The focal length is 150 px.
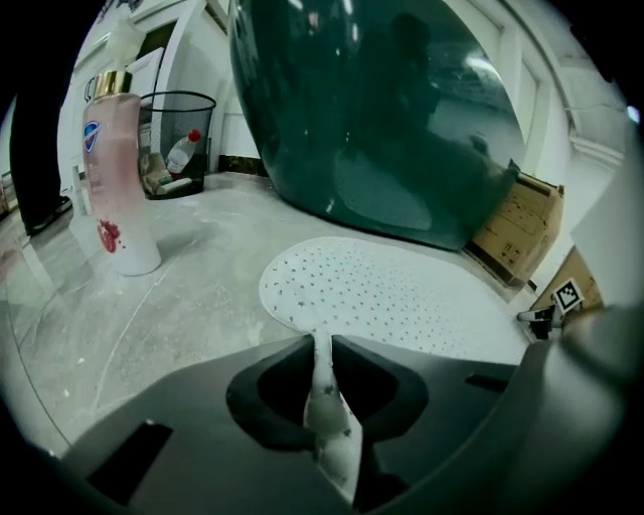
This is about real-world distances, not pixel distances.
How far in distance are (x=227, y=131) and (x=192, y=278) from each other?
3.247ft

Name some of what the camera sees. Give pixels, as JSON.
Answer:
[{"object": "mat", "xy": [393, 297]}, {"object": "tub", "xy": [372, 110]}, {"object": "pink bottle", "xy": [117, 170]}, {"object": "black wire bin", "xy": [177, 140]}]

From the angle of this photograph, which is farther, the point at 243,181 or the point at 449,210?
the point at 243,181

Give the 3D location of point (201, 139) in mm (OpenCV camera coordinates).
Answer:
(-346, -345, 303)

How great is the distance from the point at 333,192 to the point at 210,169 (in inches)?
33.97

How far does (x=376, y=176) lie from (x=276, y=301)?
1.033ft

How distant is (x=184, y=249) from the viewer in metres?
0.17

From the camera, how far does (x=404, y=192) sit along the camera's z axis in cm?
32.5

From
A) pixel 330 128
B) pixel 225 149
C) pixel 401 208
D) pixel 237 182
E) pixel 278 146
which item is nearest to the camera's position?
pixel 330 128

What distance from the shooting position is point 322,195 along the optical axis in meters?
0.34

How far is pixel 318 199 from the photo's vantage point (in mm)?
352

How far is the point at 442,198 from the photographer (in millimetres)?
343

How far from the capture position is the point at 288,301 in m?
0.14

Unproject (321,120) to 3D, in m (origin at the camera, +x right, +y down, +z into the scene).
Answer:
(0.001, -0.254, 0.222)

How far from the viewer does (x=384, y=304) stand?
0.15m

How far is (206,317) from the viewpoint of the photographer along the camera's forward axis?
10.9 centimetres

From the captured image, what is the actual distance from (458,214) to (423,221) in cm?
15.8

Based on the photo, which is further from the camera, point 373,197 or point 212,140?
point 212,140
